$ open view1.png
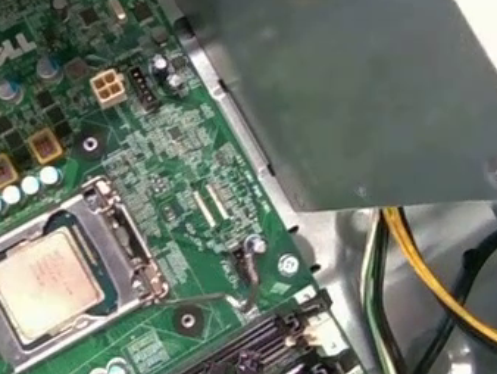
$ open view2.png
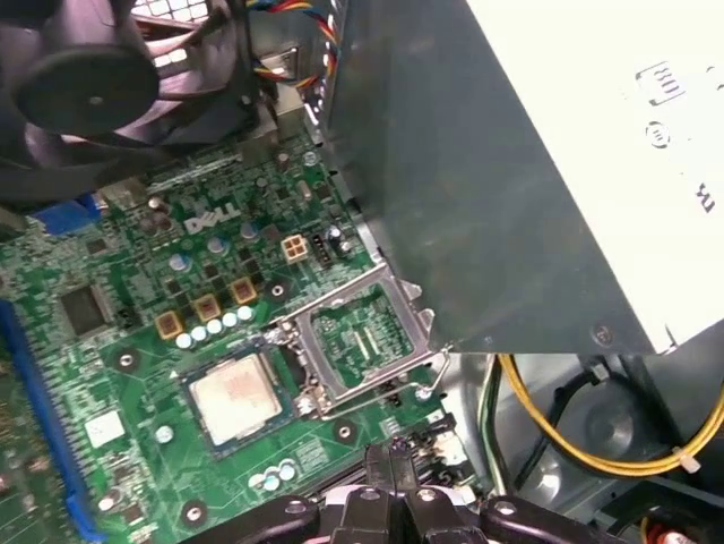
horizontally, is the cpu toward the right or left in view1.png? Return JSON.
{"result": "left"}

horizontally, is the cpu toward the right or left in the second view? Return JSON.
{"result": "left"}

